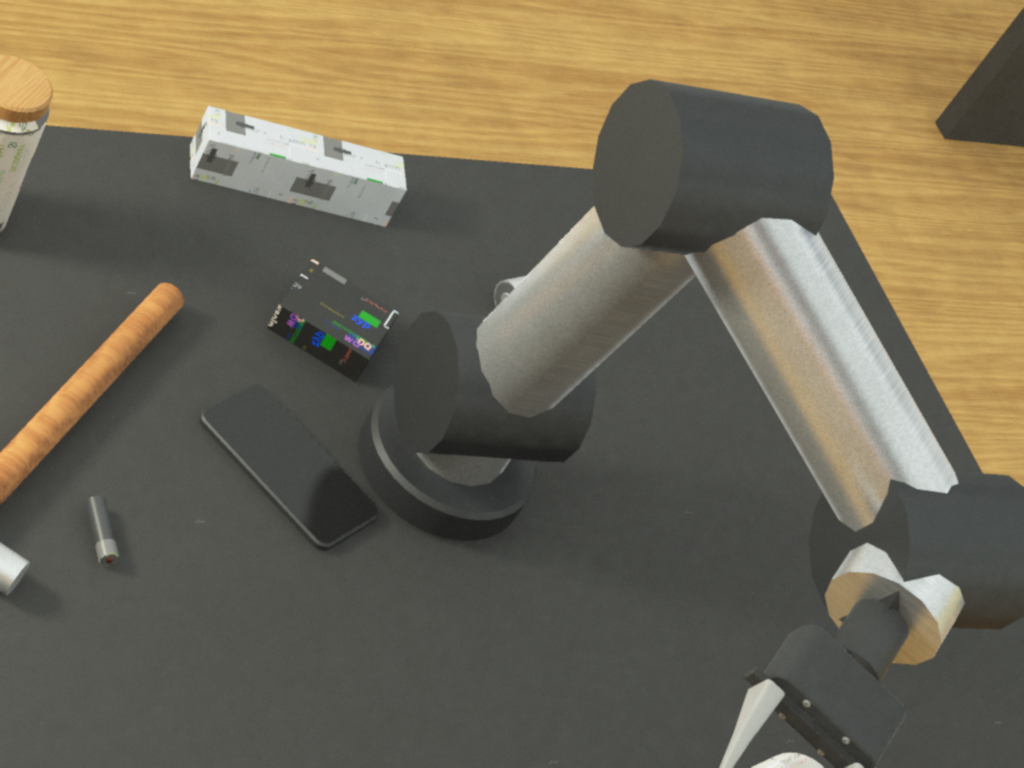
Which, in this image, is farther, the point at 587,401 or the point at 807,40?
the point at 807,40

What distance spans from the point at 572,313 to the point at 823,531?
0.739 feet

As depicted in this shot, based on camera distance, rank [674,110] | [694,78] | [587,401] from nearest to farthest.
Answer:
[674,110] → [587,401] → [694,78]

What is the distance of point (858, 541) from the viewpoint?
145.7 centimetres

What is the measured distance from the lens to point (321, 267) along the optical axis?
1783mm

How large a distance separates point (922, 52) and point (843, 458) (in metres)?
2.499

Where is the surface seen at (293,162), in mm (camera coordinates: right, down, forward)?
(-180, -183, 1827)

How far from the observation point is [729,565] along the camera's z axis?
5.932ft

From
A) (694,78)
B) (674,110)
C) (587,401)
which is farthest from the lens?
(694,78)

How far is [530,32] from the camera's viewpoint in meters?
3.335

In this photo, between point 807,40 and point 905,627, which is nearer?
point 905,627

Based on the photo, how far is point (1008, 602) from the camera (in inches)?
57.70

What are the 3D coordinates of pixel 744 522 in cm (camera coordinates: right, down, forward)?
(19.4, 11.6, 185.0)

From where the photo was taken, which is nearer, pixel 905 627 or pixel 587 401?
pixel 905 627

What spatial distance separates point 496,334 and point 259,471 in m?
0.211

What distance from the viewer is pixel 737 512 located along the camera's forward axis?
6.083 ft

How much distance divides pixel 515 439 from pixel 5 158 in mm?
426

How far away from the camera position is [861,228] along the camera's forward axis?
3.378 m

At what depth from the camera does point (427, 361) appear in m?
1.639

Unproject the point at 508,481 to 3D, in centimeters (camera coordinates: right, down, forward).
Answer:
(-0.3, 7.5, 171.0)

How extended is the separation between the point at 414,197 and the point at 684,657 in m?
0.487

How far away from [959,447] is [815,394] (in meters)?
0.660

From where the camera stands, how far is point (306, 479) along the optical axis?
1658mm
